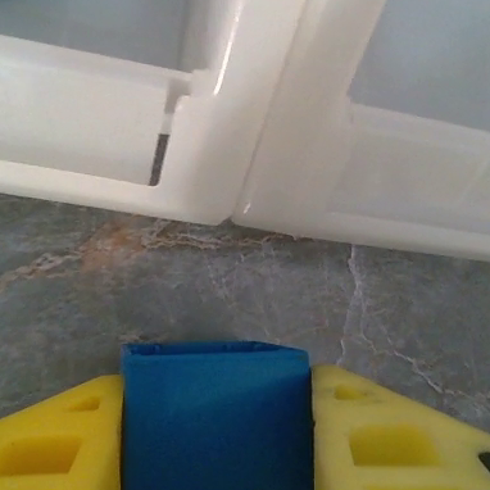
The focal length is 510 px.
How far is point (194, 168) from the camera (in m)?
0.09
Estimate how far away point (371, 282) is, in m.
0.13
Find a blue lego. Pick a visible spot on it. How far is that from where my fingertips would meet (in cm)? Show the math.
Where the fingertips would meet: at (223, 399), depth ≈ 9.4 cm
Blue lego: at (218, 423), depth ≈ 8.1 cm
Ahead = object depth − fingertip depth = 8.1 − 9.4 = -1.3 cm
Right of the fingertips ≈ -0.1 cm
Down from the fingertips ≈ -0.1 cm
Straight-line distance = √(ahead² + right² + down²) = √((-1.3)² + (-0.1)² + (-0.1)²) = 1.3 cm
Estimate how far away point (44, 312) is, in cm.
11.4
